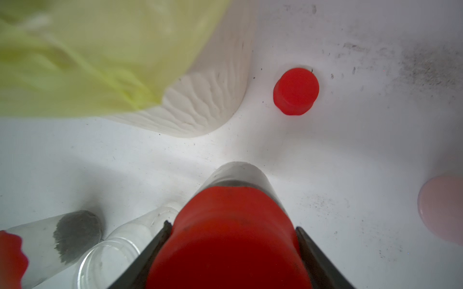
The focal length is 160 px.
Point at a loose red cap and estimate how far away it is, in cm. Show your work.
Location: (296, 91)
Edges: (278, 80), (314, 102)
Apparent span = √((314 − 278)² + (102 − 80)²) = 42 px
Actual span ≈ 6.6 cm
Depth = focal length × actual span / apparent span = 160 × 6.6 / 42 = 25.1 cm
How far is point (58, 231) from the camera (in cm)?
22.0
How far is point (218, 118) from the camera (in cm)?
23.8
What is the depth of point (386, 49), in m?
0.292
